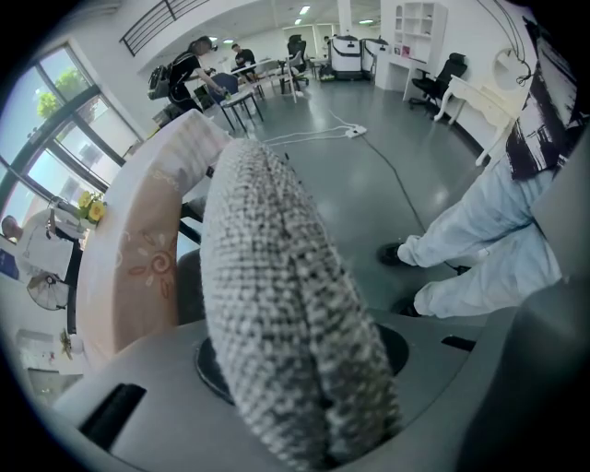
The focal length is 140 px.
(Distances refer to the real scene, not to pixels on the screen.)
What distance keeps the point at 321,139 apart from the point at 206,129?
1.135 metres

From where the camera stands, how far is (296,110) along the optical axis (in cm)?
160.0

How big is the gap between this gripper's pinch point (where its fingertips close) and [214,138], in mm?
656

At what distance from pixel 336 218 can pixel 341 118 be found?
53.74 inches

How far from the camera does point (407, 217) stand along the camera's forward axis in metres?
0.796

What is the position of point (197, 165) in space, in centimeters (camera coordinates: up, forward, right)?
(24.4, 39.7, -35.3)

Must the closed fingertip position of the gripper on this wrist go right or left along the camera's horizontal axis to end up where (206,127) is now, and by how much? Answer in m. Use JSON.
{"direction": "left", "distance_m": 0.363}

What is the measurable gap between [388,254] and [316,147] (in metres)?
1.109

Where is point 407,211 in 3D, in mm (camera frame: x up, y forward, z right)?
(160, 809, 736)

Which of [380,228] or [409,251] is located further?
[380,228]

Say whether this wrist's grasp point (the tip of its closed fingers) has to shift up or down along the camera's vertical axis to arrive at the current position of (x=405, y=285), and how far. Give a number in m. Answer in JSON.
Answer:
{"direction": "down", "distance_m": 0.236}

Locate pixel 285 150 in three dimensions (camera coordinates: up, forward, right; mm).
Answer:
(826, 1244, -132)

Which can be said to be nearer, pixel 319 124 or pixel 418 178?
pixel 418 178

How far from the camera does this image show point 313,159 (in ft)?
3.687

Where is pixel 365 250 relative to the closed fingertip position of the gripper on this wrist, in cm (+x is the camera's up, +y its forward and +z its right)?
(-3.8, 67.8, 39.1)

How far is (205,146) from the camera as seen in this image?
42.3 cm

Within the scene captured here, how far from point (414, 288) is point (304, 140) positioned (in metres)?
1.527

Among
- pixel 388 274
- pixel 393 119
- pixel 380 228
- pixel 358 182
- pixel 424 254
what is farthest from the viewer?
pixel 393 119

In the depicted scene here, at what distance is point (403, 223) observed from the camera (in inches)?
31.02

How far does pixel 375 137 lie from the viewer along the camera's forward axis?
3.653 ft

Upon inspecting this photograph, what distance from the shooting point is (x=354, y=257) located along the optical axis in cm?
78.6

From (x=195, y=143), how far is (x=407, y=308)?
1143mm

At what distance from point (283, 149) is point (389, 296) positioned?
58.24 inches

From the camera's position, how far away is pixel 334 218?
0.898 meters

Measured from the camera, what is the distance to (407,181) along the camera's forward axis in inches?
34.89

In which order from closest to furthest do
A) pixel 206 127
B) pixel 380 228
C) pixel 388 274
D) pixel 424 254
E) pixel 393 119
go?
pixel 206 127 < pixel 424 254 < pixel 388 274 < pixel 380 228 < pixel 393 119
